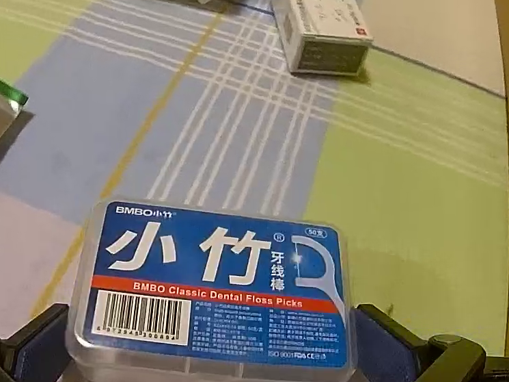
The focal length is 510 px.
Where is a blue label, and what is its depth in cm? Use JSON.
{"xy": [182, 283], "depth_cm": 13.0}
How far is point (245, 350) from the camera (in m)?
0.12
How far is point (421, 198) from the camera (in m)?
0.22
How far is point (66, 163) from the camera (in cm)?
20.5
